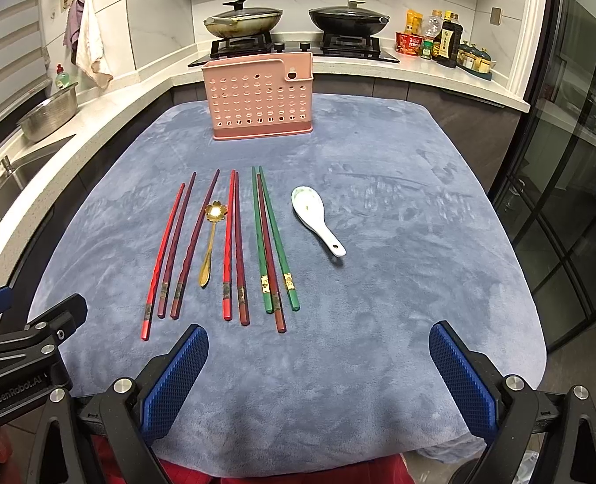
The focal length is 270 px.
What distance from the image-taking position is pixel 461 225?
316 mm

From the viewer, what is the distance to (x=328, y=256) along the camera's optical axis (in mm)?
291

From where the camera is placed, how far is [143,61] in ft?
2.37

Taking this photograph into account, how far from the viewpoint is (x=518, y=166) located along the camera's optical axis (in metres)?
0.90

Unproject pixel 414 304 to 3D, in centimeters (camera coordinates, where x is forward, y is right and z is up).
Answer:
(24.7, 11.4, -6.1)

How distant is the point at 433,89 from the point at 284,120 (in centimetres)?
63.4

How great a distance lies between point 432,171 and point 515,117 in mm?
813

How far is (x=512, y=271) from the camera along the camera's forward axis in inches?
10.36

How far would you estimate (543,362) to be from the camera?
0.18 m

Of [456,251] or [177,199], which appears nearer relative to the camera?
[456,251]

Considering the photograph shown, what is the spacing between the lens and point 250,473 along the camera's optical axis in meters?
0.15

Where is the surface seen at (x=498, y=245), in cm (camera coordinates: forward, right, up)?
(29.1, 26.4, -0.3)

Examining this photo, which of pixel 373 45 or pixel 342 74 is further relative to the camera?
pixel 373 45

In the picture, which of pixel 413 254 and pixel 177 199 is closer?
pixel 413 254

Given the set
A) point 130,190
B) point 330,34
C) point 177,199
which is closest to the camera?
point 177,199

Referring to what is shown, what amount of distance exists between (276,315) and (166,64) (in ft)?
3.76

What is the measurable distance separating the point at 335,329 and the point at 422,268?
0.392 ft

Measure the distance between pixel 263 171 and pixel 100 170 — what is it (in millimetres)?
433

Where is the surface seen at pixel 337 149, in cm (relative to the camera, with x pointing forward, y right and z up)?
(43.5, 6.4, 15.5)

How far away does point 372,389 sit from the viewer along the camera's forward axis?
19.7 centimetres

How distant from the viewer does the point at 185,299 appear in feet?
0.86

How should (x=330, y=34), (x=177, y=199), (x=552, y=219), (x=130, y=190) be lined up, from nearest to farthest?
(x=177, y=199), (x=130, y=190), (x=552, y=219), (x=330, y=34)

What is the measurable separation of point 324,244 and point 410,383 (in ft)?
0.56
